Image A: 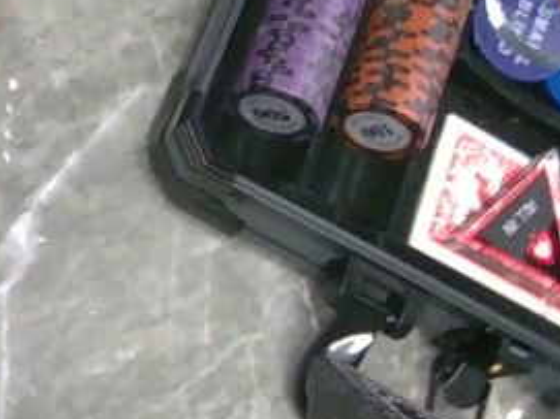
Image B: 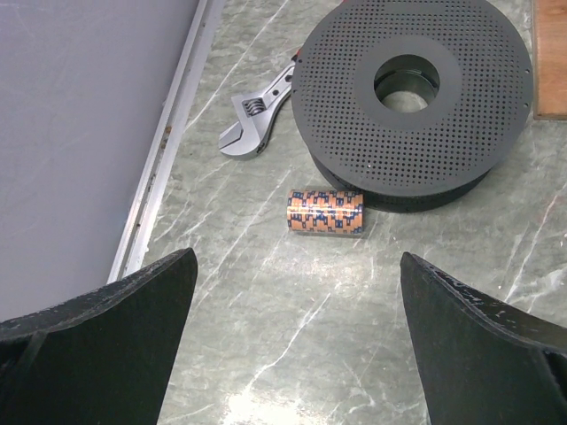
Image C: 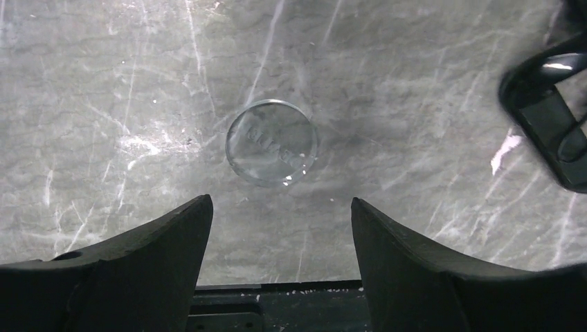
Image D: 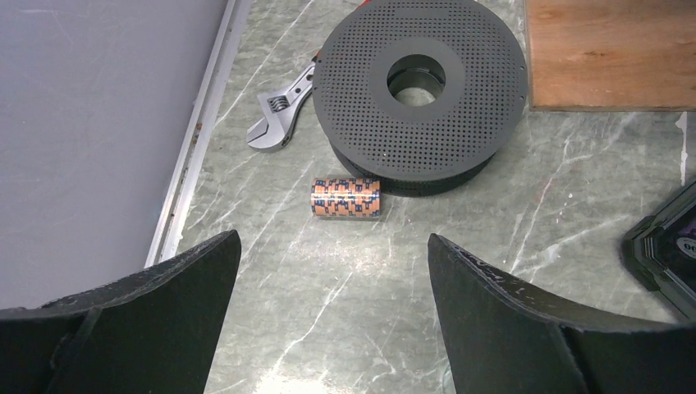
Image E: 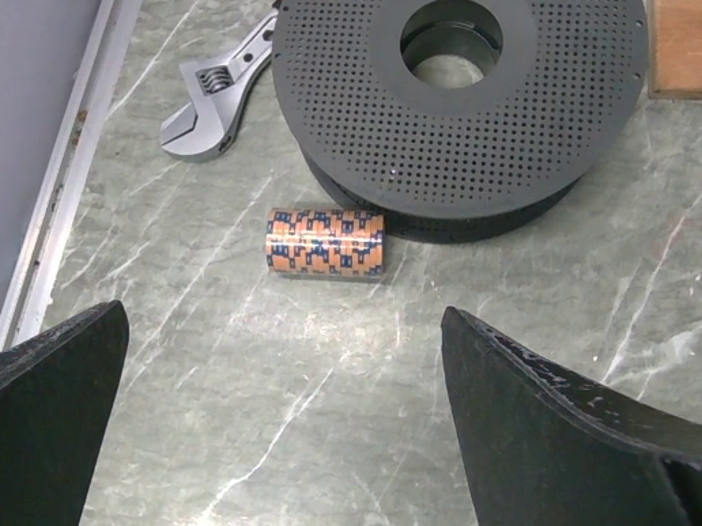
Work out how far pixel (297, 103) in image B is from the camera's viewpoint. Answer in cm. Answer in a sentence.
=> The camera sees pixel (297, 103) in image B at a depth of 33.5cm.
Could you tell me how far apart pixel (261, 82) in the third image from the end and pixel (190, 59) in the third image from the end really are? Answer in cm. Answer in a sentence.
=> The 3D distance between pixel (261, 82) in the third image from the end and pixel (190, 59) in the third image from the end comes to 4.2cm.
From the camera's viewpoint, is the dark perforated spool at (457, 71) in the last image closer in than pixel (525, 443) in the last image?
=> nope
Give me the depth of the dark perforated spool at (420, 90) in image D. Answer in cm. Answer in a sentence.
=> The estimated depth of the dark perforated spool at (420, 90) in image D from the camera is 39.9cm.
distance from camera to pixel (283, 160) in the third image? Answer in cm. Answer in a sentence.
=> The estimated depth of pixel (283, 160) in the third image from the camera is 19.6cm.
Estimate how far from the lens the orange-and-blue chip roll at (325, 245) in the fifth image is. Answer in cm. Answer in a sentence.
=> The orange-and-blue chip roll at (325, 245) in the fifth image lies at roughly 33.5cm from the camera.
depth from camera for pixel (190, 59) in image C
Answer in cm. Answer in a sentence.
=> The scene depth at pixel (190, 59) in image C is 16.7cm.
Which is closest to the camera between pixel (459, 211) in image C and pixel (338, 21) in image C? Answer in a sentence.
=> Of pixel (459, 211) in image C and pixel (338, 21) in image C, the lower depth value goes to pixel (338, 21) in image C.
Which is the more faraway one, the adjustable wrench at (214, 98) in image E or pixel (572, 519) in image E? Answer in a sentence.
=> Checking the adjustable wrench at (214, 98) in image E against pixel (572, 519) in image E, the farther from the camera turns out to be the adjustable wrench at (214, 98) in image E.
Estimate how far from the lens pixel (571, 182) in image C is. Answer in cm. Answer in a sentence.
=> Looking through the camera, pixel (571, 182) in image C is about 21.7cm away.
